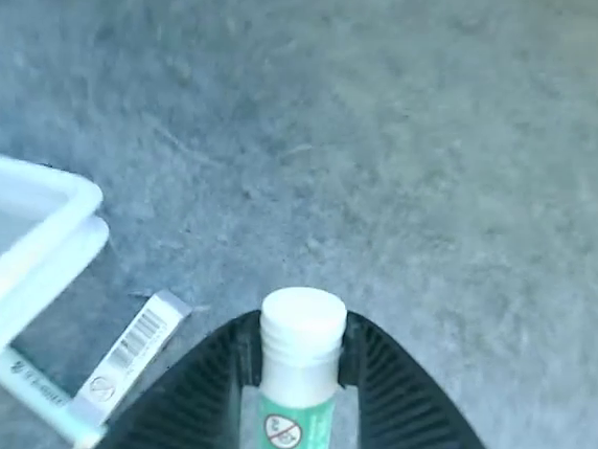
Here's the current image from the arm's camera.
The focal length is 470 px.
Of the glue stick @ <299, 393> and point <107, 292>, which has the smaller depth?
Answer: glue stick @ <299, 393>
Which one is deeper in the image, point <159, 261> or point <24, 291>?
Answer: point <159, 261>
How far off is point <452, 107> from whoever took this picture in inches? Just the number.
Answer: 8.0
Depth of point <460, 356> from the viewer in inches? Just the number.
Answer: 8.2
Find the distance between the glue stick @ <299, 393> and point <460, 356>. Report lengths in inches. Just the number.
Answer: 4.7
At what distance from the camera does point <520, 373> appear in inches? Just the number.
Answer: 8.2
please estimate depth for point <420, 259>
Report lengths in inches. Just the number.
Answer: 8.2
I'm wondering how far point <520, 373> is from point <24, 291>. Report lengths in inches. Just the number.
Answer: 8.1
